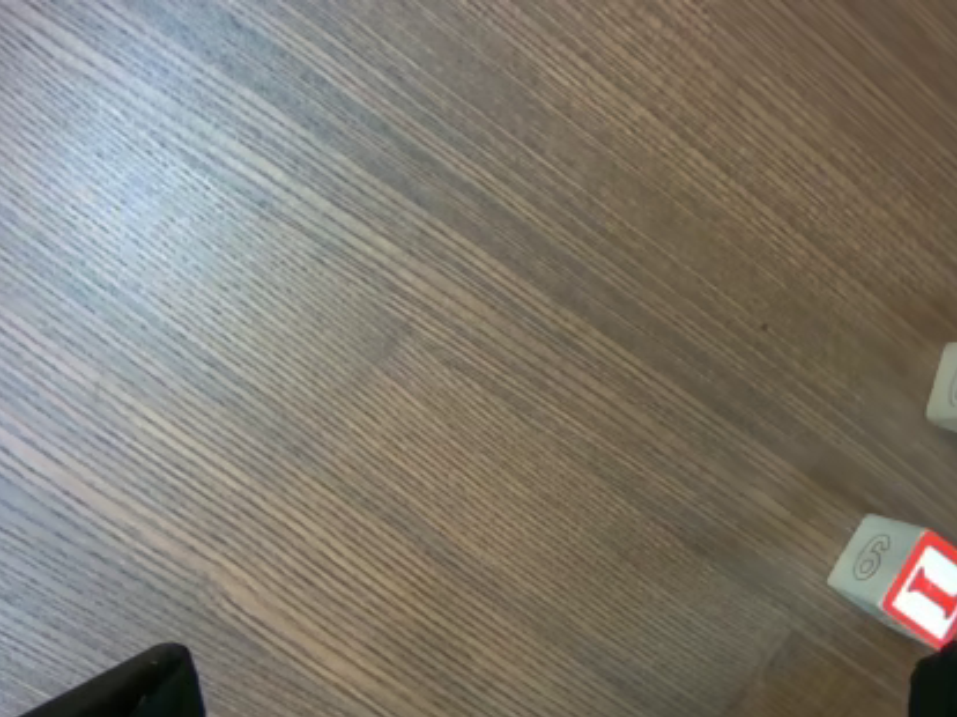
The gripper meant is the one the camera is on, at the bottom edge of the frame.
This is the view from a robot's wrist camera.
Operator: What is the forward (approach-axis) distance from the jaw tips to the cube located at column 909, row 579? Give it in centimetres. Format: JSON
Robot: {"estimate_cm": 12}
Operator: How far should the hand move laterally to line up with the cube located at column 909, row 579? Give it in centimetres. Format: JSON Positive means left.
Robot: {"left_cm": -11}
